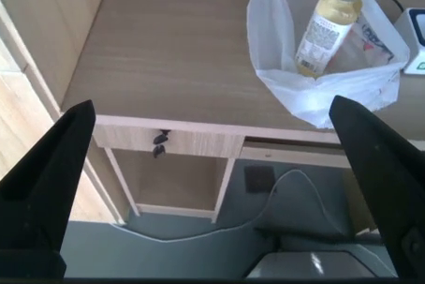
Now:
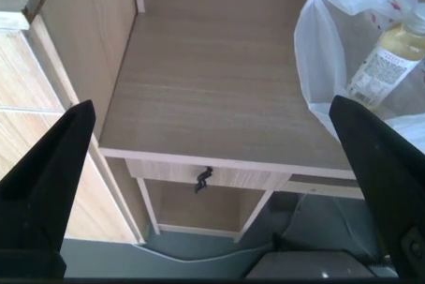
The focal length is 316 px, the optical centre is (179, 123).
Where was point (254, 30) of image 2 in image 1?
[214, 8]
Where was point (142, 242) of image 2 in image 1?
[122, 222]
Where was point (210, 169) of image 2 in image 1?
[165, 132]
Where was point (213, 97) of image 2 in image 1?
[171, 67]
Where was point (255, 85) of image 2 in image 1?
[210, 57]
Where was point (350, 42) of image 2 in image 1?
[298, 15]
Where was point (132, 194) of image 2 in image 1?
[104, 168]
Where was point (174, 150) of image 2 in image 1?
[130, 113]
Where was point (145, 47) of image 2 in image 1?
[110, 24]
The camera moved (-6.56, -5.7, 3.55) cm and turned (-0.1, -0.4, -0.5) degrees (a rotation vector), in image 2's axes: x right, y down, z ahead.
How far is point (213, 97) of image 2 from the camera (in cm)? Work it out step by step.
In image 1: (171, 67)
Lens distortion: small
Without the rotation = (171, 67) rotated by (0.1, 0.4, 0.5) degrees = (174, 66)
Parallax in x = 174 − 213 = -39 px
Pixels from centre = 174 − 179 = -5 px
Depth = (focal length × move right − pixels from centre × move ahead) ÷ parallax = (316 × (-6.56) − (-5) × 3.55) ÷ (-39) = (-2072.96 − (-17.75)) ÷ (-39) = -2055.21 ÷ (-39) = 52.7 cm
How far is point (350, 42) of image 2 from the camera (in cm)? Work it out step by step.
In image 1: (298, 15)
Lens distortion: small
Without the rotation = (298, 15) rotated by (0.1, 0.4, 0.5) degrees = (302, 15)
Parallax in x = 302 − 350 = -48 px
Pixels from centre = 302 − 179 = 123 px
Depth = (focal length × move right − pixels from centre × move ahead) ÷ parallax = (316 × (-6.56) − 123 × 3.55) ÷ (-48) = (-2072.96 − 436.65) ÷ (-48) = -2509.61 ÷ (-48) = 52.3 cm
